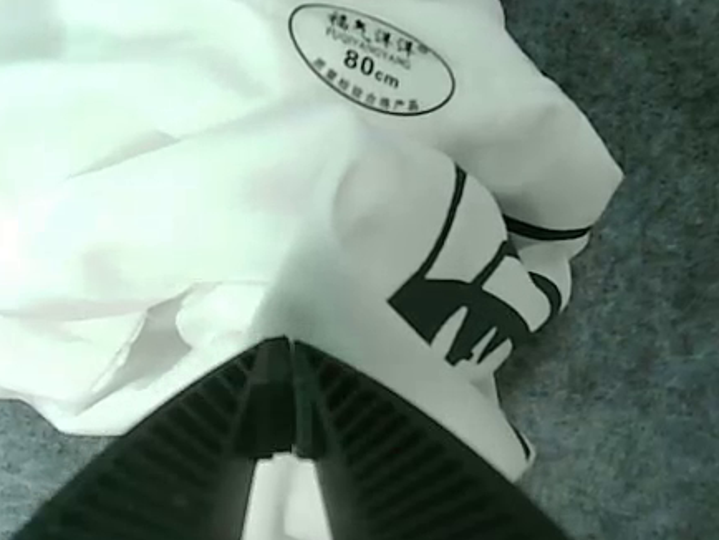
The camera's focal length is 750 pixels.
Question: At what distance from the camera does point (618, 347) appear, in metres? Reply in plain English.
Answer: Looking through the camera, point (618, 347) is about 0.214 m away.

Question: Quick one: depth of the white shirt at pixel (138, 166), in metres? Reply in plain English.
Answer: The z-distance from the camera to the white shirt at pixel (138, 166) is 0.131 m.

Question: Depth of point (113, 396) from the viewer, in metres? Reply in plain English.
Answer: From the viewpoint of this photo, point (113, 396) is 0.171 m away.

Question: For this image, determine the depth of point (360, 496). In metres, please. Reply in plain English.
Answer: The picture puts point (360, 496) at a depth of 0.089 m.

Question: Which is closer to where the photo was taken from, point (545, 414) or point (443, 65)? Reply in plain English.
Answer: Weighing point (545, 414) against point (443, 65) for camera distance, the nearer is point (443, 65).

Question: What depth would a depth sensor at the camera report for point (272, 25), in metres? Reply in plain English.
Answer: In this image, the depth of point (272, 25) is roughly 0.127 m.

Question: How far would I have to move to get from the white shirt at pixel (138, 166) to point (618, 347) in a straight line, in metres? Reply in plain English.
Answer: The white shirt at pixel (138, 166) and point (618, 347) sit about 0.145 m from each other.

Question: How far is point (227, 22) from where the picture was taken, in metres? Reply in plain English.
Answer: The picture puts point (227, 22) at a depth of 0.128 m.

